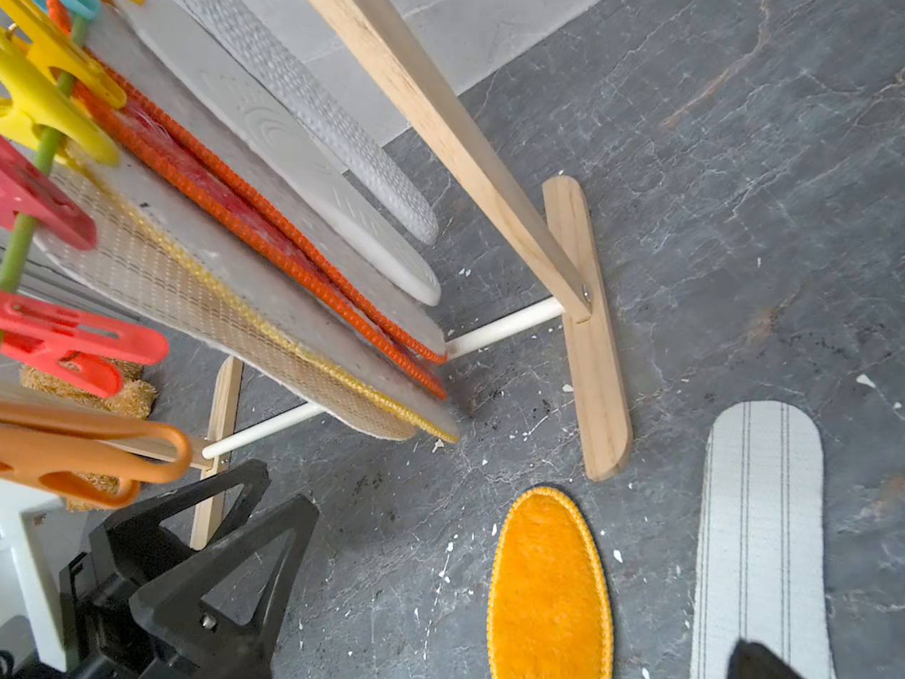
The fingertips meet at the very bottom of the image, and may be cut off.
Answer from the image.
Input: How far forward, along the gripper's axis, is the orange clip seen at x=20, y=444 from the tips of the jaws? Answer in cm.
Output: 3.8 cm
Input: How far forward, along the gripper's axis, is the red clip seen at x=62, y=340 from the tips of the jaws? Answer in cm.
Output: 6.6 cm
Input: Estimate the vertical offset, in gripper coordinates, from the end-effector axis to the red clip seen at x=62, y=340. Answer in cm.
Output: up: 3.8 cm
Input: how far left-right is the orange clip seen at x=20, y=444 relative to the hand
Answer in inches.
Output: left: 4.8 in
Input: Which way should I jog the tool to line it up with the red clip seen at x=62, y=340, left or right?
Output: left
